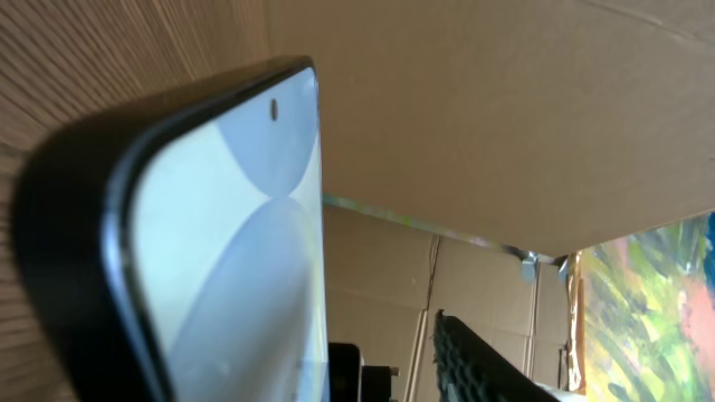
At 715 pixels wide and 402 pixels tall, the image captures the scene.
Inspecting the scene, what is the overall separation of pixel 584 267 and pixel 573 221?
0.406m

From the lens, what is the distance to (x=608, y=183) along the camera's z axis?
60.3 centimetres

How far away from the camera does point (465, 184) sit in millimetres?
723

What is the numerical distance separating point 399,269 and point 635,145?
2.029 feet

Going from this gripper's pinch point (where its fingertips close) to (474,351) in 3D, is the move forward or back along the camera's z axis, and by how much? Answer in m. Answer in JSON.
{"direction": "back", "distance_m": 0.025}

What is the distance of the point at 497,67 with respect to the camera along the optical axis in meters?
0.422

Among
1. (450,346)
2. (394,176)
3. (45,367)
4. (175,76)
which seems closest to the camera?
(450,346)

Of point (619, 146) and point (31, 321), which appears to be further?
point (619, 146)

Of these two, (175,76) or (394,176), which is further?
(394,176)

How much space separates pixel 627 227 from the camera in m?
0.737

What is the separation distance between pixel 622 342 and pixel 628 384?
11.1cm

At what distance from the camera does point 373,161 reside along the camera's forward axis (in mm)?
711

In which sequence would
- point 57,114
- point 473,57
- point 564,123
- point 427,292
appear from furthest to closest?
point 427,292 > point 564,123 > point 473,57 > point 57,114

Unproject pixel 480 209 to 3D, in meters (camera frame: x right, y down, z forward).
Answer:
(0.277, 0.017, 0.821)

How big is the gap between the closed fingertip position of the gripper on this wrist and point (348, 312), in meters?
0.878

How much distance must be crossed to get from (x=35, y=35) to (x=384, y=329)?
91.6 cm

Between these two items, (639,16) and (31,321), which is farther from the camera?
(639,16)

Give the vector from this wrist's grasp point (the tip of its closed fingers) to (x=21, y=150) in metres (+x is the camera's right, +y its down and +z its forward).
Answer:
(-0.132, -0.054, 0.047)

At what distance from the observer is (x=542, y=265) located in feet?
3.461

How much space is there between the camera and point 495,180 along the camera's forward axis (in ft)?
2.236

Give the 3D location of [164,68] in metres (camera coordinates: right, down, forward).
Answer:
(-0.123, -0.085, 0.229)

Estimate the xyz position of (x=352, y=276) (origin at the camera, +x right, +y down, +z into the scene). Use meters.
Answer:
(-0.016, 0.197, 0.964)

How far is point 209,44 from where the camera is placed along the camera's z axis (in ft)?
0.934

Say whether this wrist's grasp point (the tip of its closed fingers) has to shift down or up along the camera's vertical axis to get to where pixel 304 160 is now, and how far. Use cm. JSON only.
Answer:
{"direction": "up", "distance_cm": 4.2}

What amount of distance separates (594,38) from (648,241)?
107.6 cm

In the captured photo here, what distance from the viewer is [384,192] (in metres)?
0.848

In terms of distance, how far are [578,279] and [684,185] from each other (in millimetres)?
577
